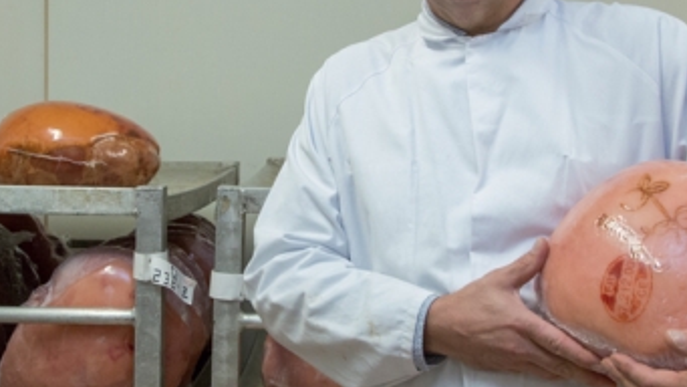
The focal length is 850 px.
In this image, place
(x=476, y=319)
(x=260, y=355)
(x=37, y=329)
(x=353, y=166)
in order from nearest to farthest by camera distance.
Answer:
1. (x=476, y=319)
2. (x=353, y=166)
3. (x=37, y=329)
4. (x=260, y=355)

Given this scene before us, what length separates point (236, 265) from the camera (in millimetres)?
1297

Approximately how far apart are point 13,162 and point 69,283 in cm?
21

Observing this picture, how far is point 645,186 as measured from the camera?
2.98 ft

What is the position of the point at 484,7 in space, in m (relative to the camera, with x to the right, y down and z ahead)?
(0.18, -0.24, 1.08)

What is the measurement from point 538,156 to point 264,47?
3.92 feet

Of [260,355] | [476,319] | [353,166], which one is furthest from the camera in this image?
[260,355]

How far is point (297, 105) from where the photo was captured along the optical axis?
212cm

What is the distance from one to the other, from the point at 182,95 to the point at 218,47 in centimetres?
15

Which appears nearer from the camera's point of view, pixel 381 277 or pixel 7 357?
pixel 381 277

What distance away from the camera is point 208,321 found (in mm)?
1554

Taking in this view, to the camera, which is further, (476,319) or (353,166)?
(353,166)

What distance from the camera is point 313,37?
6.89 ft

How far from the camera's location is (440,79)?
1.11 m

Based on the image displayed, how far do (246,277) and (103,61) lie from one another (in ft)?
3.84

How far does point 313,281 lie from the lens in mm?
1023

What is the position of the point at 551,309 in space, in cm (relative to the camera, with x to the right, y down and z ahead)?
(22, 12, 93)

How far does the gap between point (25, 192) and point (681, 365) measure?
35.5 inches

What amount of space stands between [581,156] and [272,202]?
0.40 meters

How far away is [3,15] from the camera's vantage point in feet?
6.84

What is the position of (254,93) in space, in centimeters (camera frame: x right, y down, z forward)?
(-22, -25, 212)

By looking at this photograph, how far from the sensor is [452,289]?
3.38 ft
